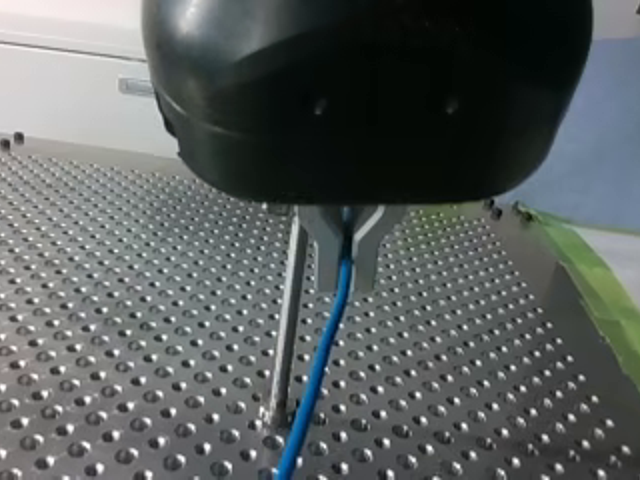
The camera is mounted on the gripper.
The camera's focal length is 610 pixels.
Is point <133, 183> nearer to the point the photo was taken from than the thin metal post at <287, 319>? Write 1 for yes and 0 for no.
0
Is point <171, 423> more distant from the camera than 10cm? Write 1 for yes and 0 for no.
1
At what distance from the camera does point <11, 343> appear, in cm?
30.9cm
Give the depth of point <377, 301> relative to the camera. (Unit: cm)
41.0cm
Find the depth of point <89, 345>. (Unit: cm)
31.6cm
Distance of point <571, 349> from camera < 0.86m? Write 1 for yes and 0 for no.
1
